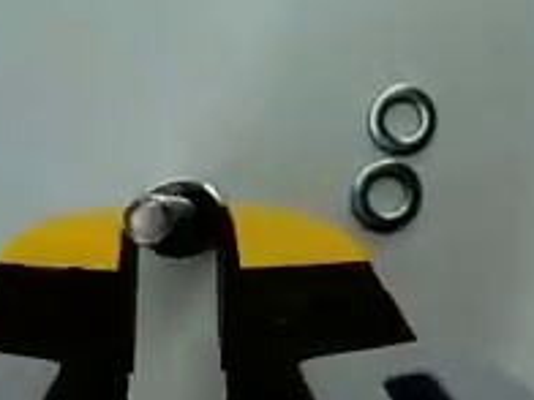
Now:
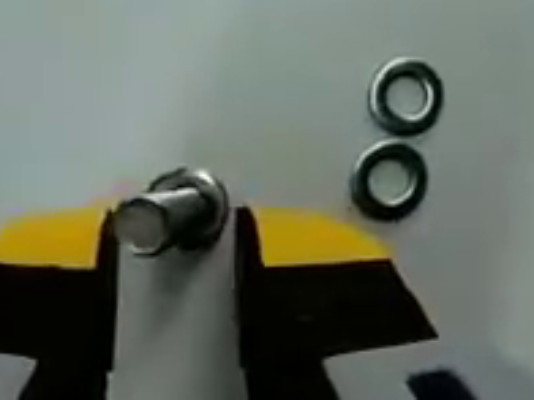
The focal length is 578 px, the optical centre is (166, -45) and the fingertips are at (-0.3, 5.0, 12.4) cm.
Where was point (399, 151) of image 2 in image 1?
[396, 169]
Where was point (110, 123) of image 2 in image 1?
[134, 140]
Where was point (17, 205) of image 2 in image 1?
[43, 209]
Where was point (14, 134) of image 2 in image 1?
[44, 149]
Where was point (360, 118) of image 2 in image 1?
[361, 139]
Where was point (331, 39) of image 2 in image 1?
[341, 60]
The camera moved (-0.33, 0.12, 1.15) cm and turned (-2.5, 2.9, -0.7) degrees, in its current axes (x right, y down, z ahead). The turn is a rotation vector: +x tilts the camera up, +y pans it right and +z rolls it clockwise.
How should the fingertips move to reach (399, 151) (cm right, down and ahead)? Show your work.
In image 1: (396, 169)
Lens distortion: too large to triangulate
Depth ≈ 12.6 cm
Right of the camera ≈ 5.6 cm
Down from the camera ≈ 4.7 cm
Offset = (right, down, depth) - fingertips = (5.6, 4.7, 12.6) - (-0.3, 5.0, 12.4) = (5.9, -0.3, 0.2) cm
Between the fingers? no
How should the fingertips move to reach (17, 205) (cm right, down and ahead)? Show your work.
In image 1: (43, 209)
Lens distortion: too large to triangulate
Depth ≈ 13.6 cm
Right of the camera ≈ -3.9 cm
Down from the camera ≈ 6.5 cm
Offset = (right, down, depth) - fingertips = (-3.9, 6.5, 13.6) - (-0.3, 5.0, 12.4) = (-3.6, 1.5, 1.2) cm
Between the fingers? maybe
